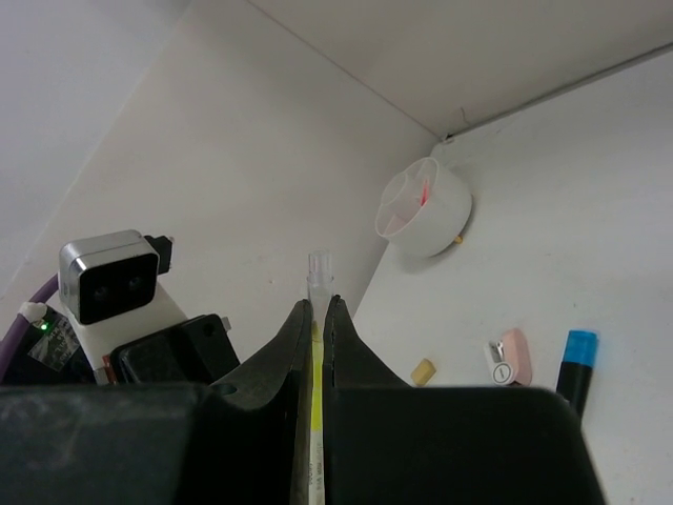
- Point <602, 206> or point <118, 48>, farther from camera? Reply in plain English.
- point <118, 48>
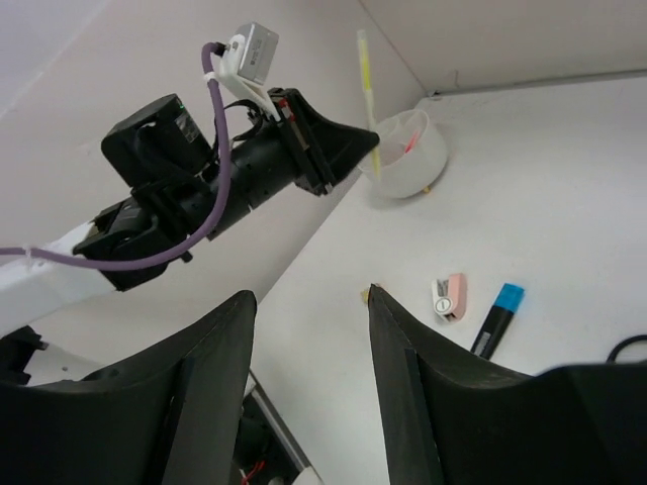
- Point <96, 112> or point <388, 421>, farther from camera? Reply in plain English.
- point <96, 112>
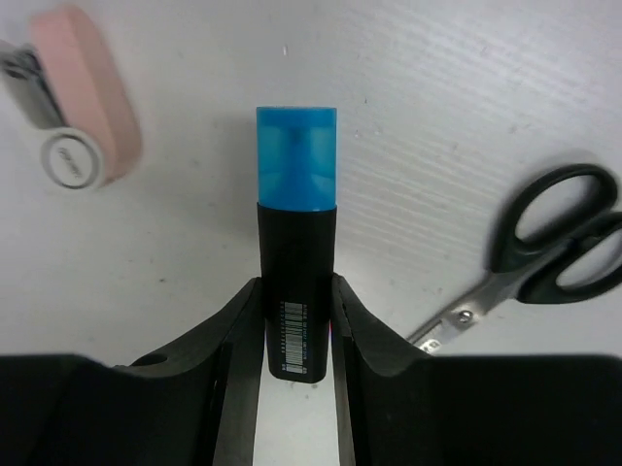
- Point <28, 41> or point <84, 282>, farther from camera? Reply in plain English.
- point <84, 282>
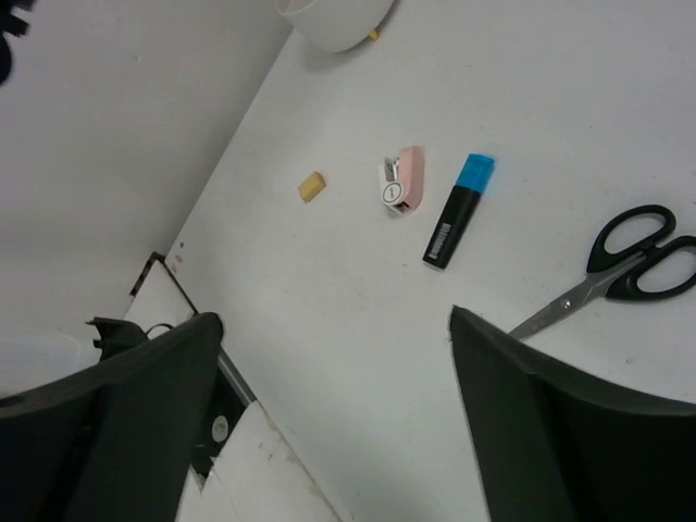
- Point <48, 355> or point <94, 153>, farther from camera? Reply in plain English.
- point <94, 153>
